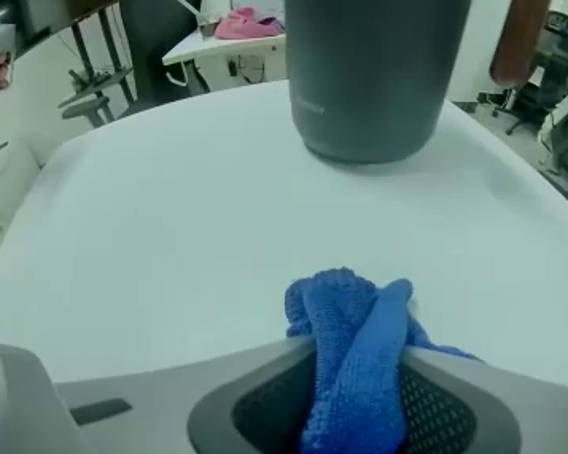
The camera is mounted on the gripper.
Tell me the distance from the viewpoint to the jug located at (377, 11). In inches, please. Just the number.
3.8

